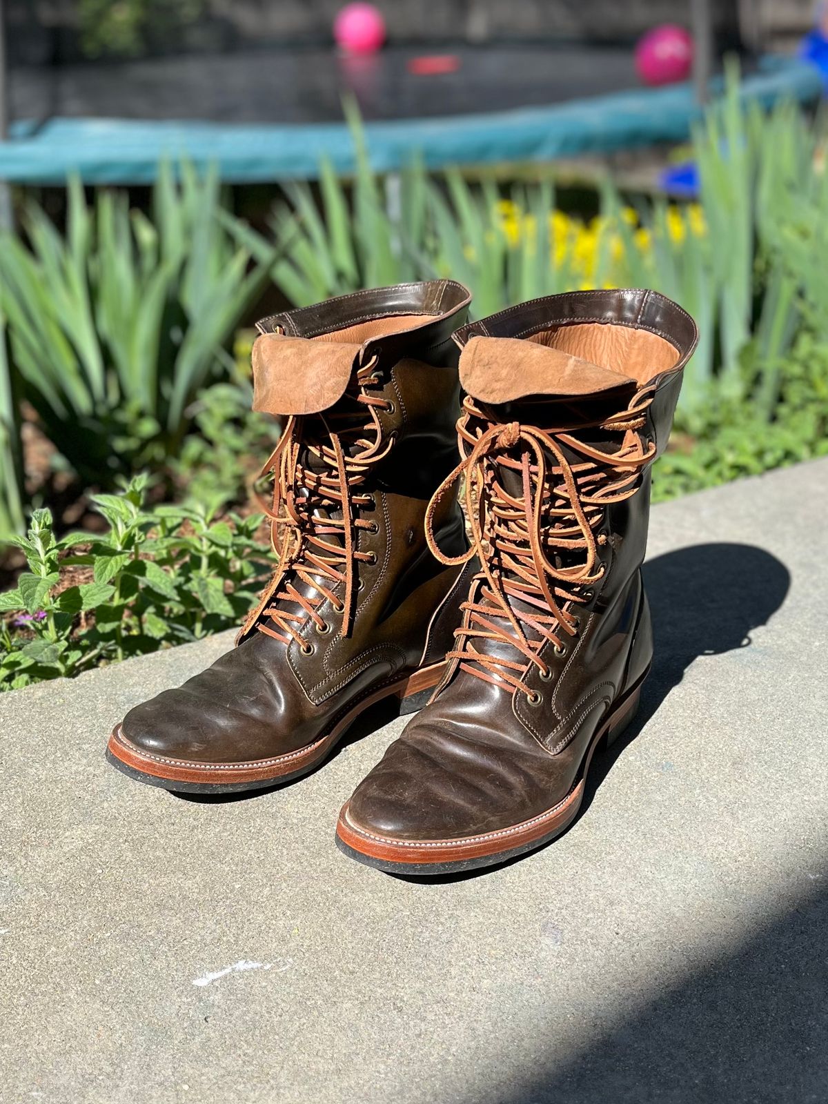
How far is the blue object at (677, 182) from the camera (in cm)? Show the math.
Edge pixels: (659, 181), (699, 181)
Real size ≈ 20.4 cm
Size in pixels = 699 - 659 = 40 px
Focal length ≈ 1160 px
Distance from the camera = focal length × real size / size in pixels = 1160 × 20.4 / 40 = 591.6 cm
